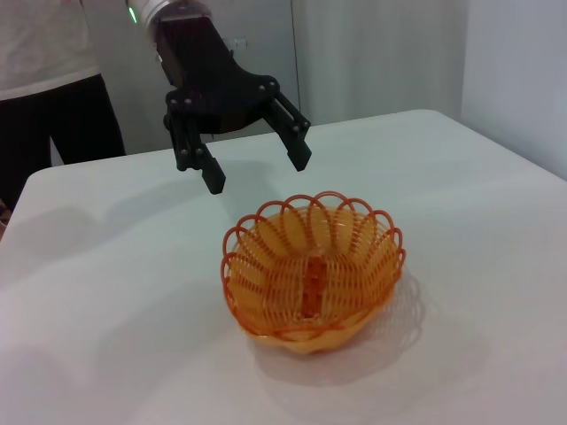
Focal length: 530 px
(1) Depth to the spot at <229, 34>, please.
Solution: 167.7 centimetres
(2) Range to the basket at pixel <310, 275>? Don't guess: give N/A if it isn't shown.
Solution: 45.9 centimetres
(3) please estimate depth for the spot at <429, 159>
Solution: 69.6 centimetres
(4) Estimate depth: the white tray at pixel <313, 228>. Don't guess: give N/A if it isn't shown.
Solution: N/A
